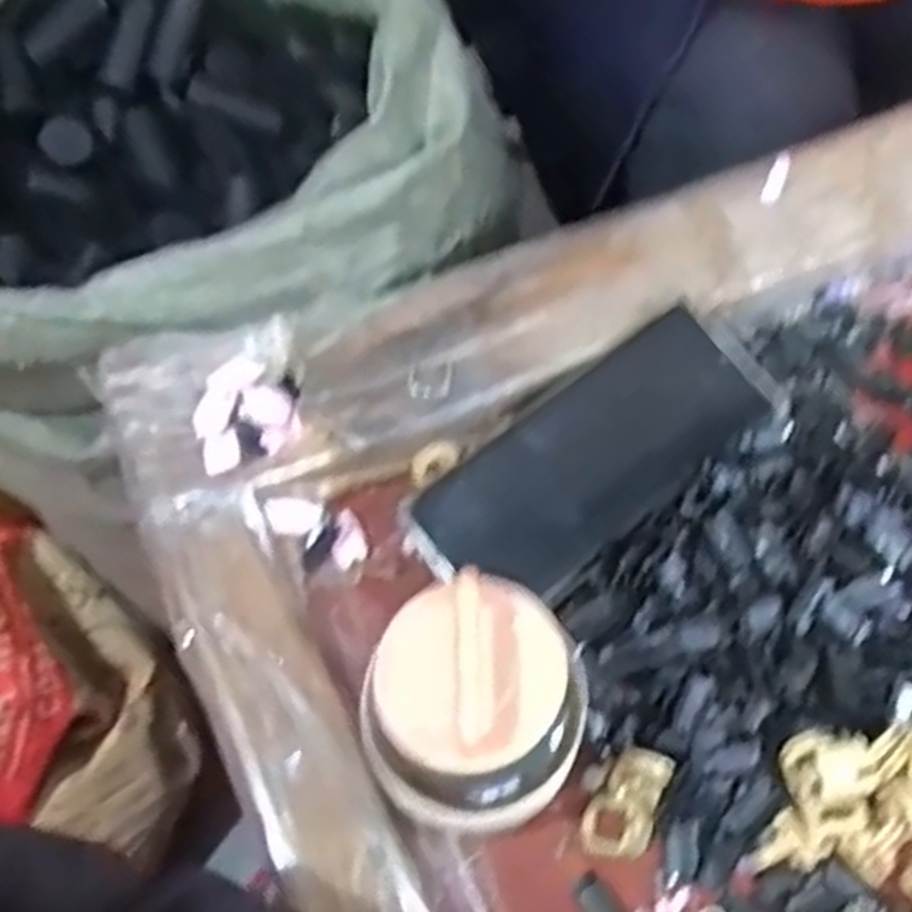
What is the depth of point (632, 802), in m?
0.398
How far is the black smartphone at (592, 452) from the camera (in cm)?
44.9
